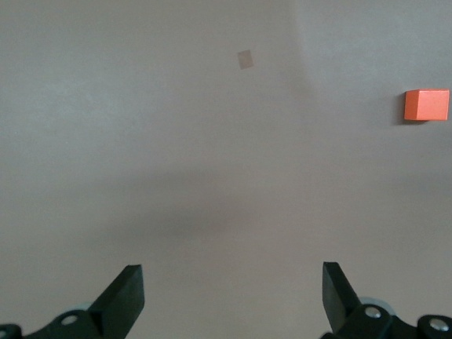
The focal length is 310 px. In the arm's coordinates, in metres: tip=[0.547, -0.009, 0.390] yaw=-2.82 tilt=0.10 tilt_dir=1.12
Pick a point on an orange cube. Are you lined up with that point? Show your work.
Orange cube: pixel (426, 105)
Going straight down, the gripper lands at: (262, 154)
Offset right in the image ≈ 0.265 m
Offset up in the image ≈ 0.083 m
Image right, in the arm's axes = (cos(yaw), sin(yaw)) = (cos(-2.82), sin(-2.82)) = (-0.949, -0.316)
Image up, in the arm's axes = (-sin(yaw), cos(yaw)) = (0.316, -0.949)
Move = offset right × image right + offset up × image up = 0.265 × (-0.949, -0.316) + 0.083 × (0.316, -0.949) = (-0.225, -0.163) m
Goal = tip + move = (0.547, -0.009) + (-0.225, -0.163) = (0.322, -0.172) m
Length of the move = √((-0.225)² + (-0.163)²) = 0.278 m
Lined up (within 0.02 m)? 0.278 ≥ 0.02, so no
